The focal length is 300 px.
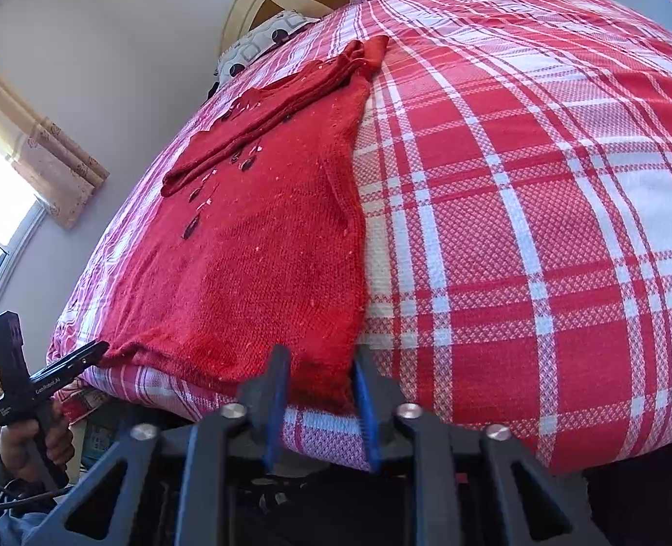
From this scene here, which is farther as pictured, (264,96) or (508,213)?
(264,96)

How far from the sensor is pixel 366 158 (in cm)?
18.3

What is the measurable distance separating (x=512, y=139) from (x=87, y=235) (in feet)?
6.099

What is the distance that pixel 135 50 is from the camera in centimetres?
142.8

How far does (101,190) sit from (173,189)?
1.484 metres

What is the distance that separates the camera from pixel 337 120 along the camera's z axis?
209mm

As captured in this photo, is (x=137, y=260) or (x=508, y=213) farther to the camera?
(x=137, y=260)

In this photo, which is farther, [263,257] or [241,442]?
[263,257]

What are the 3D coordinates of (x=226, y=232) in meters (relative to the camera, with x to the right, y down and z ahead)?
(-0.084, -0.031, 0.218)

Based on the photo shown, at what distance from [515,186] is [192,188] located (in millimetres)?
389

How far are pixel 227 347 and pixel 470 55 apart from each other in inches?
12.46

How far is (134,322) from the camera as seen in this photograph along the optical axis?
24.6cm

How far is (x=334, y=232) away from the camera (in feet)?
0.505

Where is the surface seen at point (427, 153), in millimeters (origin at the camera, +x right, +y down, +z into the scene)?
(53, -68, 156)

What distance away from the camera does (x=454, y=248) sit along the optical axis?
12.4 centimetres

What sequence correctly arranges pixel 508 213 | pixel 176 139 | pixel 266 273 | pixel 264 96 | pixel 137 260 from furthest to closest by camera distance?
pixel 176 139, pixel 264 96, pixel 137 260, pixel 266 273, pixel 508 213

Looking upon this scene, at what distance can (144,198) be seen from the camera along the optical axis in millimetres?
590

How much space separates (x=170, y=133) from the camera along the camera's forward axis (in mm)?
1792

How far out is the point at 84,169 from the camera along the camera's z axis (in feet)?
3.726

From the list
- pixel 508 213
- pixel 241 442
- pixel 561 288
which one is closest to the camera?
pixel 241 442

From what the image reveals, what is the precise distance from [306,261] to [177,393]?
137 millimetres

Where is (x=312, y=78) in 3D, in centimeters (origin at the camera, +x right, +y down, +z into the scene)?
(-2.6, -24.6, 32.1)

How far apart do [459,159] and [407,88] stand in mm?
118
